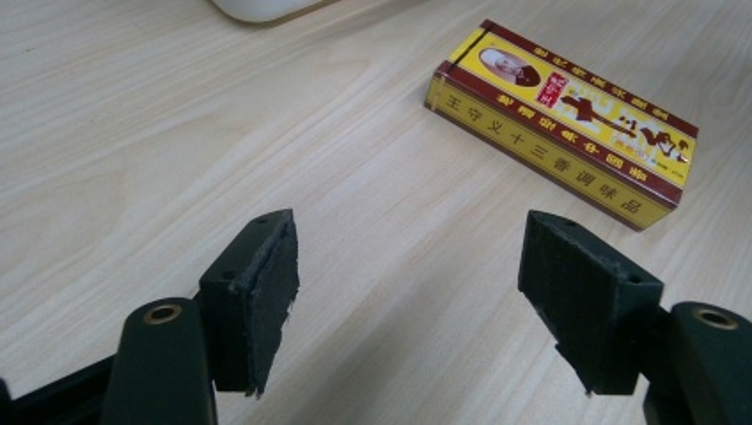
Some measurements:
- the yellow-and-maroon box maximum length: 11 cm
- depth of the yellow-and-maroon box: 17 cm
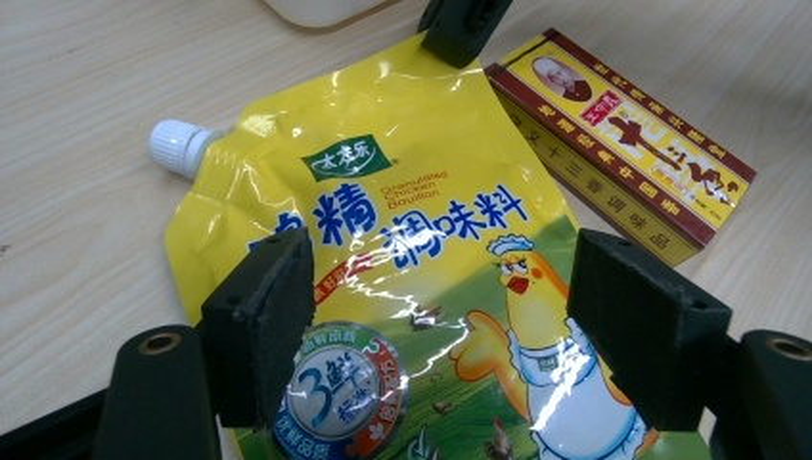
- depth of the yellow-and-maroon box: 17 cm
